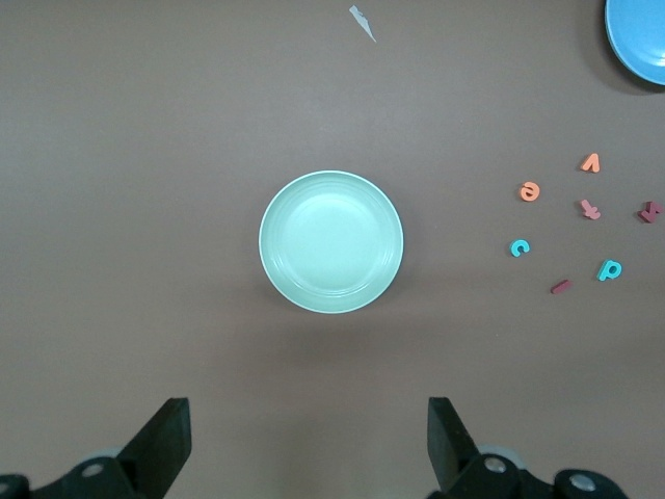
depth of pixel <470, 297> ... 58.4 centimeters
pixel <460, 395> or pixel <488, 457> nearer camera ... Pixel <488, 457>
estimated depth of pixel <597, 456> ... 61.8 centimeters
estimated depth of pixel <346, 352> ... 60.3 centimeters
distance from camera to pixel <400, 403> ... 61.4 centimeters
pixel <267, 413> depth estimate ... 62.3 centimeters
